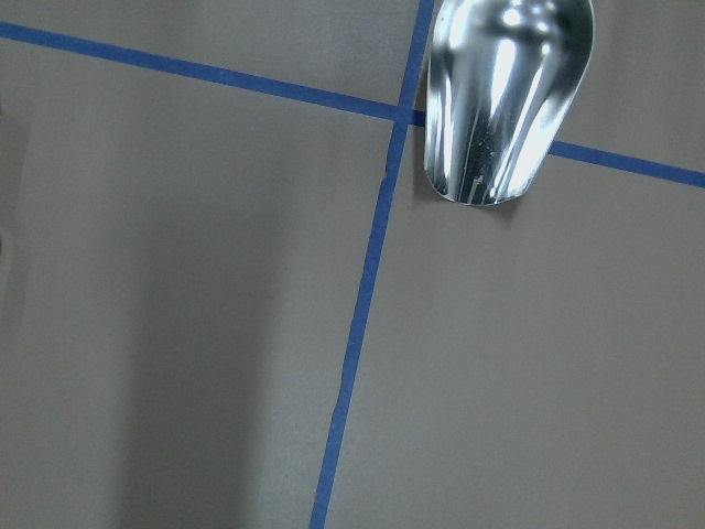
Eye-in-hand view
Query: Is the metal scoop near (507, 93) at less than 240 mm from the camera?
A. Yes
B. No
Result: B
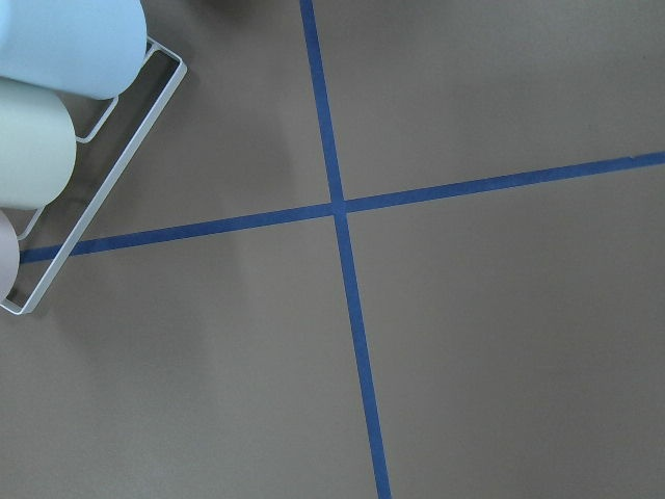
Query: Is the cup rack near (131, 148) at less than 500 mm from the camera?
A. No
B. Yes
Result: B
